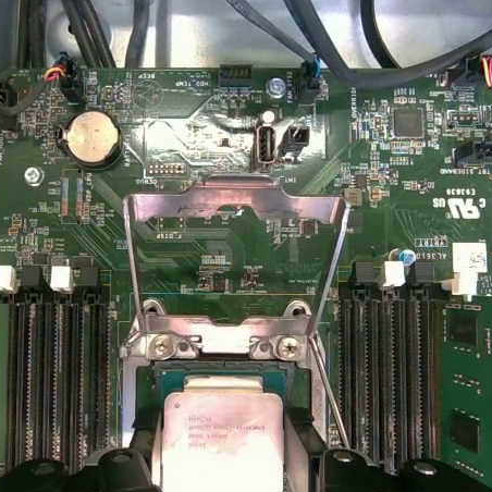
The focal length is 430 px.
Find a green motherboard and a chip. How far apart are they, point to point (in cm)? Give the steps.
Green motherboard: pixel (440, 201), depth ~ 16.5 cm
Chip: pixel (408, 120), depth ~ 16.7 cm
Gap in the image plane ~ 3.4 cm
Depth gap = 16.7 - 16.5 = 0.2 cm
Distance = sqrt(gap in the image plane**2 + depth gap**2) = sqrt(3.4**2 + 0.2**2) = 3.4 cm
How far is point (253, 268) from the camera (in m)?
0.165
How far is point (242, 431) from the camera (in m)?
0.150
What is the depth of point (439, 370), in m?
0.154
